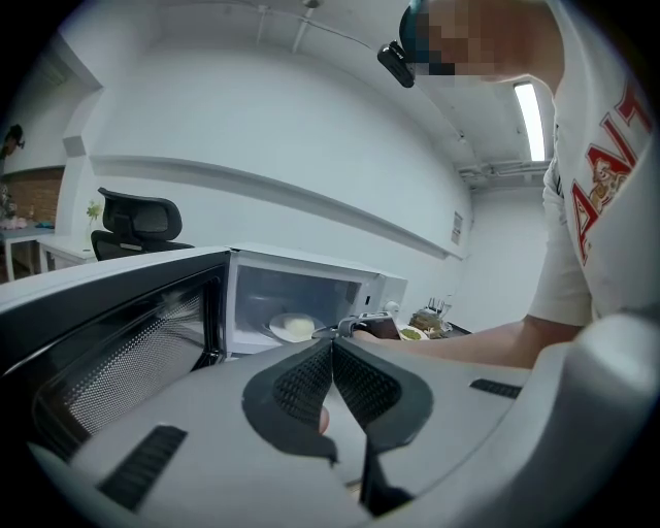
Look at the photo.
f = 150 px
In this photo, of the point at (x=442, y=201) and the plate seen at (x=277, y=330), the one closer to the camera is the plate seen at (x=277, y=330).
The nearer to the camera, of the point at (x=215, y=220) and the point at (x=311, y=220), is the point at (x=215, y=220).
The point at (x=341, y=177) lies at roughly 133 centimeters from the camera.
